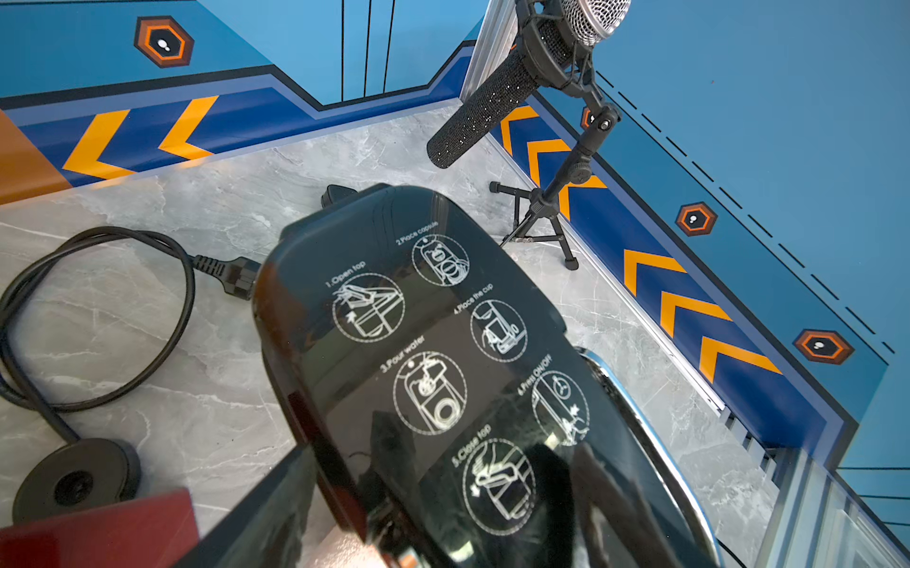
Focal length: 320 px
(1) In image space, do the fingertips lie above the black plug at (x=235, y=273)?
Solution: no
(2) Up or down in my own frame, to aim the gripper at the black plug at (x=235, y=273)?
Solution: down
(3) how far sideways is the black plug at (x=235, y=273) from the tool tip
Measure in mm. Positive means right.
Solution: -200
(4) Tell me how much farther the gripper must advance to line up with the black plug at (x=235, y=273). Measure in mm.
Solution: 213
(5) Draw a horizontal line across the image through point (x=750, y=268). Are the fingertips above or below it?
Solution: below
